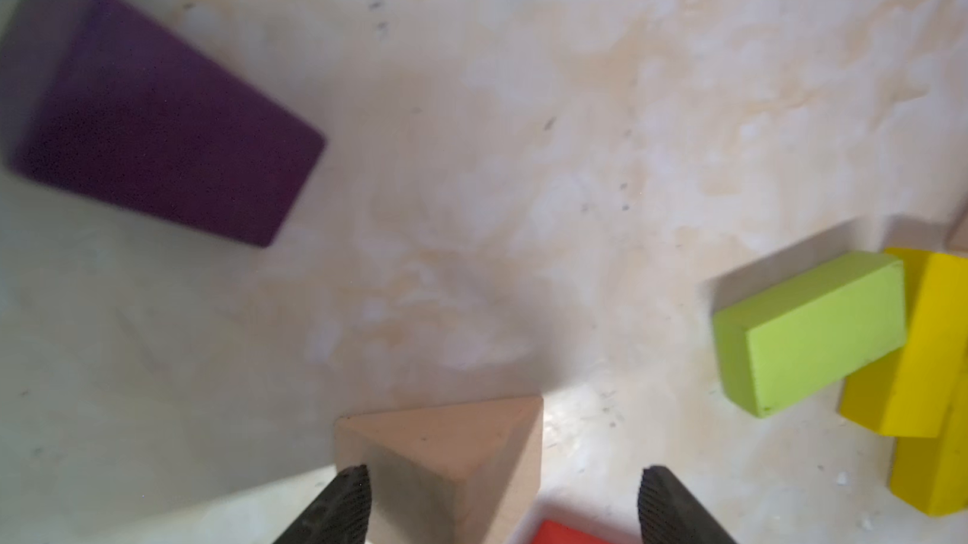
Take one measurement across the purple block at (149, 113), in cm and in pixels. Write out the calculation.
Real size ≈ 2.8 cm
Opposite edges: (101, 201), (188, 45)
Apparent size = sqrt((188 - 101)^2 + (201 - 45)^2) = 179 px
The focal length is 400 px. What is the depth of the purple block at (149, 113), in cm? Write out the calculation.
Distance from the camera = focal length * real size / apparent size = 400 * 2.8 / 179 = 6.3 cm
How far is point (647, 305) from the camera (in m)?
0.122
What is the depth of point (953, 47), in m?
0.137
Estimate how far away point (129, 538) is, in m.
0.096
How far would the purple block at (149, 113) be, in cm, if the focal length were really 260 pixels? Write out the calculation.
Distance from the camera = focal length * real size / apparent size = 260 * 2.8 / 179 = 4.1 cm
